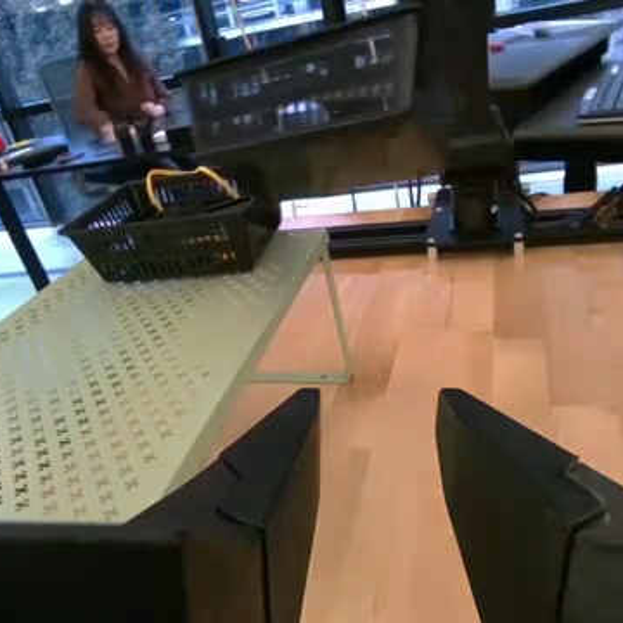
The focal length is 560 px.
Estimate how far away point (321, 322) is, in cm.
64.4
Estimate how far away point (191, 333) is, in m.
0.356
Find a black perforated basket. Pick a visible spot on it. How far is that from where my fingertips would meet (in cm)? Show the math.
Where the fingertips would meet: at (377, 414), depth ≈ 11.0 cm
Black perforated basket: at (141, 244), depth ≈ 41.5 cm
Forward = object depth - fingertip depth = 41.5 - 11.0 = 30.5 cm
Right of the fingertips ≈ -14.7 cm
Down from the fingertips ≈ -7.2 cm
Distance = √(forward² + right² + down²) = √(30.5² + (-14.7)² + (-7.2)²) = 34.6 cm
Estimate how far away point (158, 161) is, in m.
2.062
